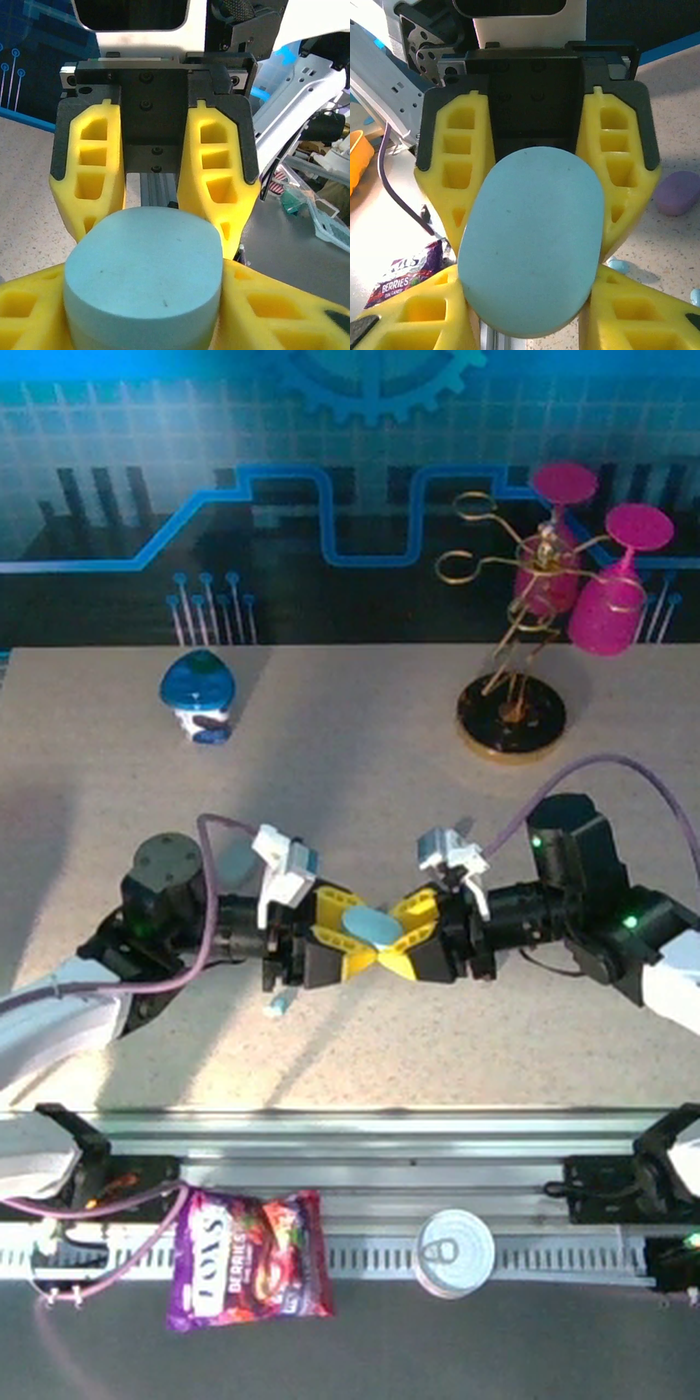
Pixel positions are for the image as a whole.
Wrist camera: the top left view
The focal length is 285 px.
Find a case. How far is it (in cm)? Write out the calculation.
Position in the image: (145, 262)
Edges: (63, 278), (222, 278)
Apparent size = 222 - 63 = 159 px
Physical size ≈ 3.8 cm
Distance from the camera = focal length × physical size / apparent size = 285 × 3.8 / 159 = 6.8 cm
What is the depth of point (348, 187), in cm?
123.8
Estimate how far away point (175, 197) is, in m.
0.606
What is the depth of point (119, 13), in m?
0.113
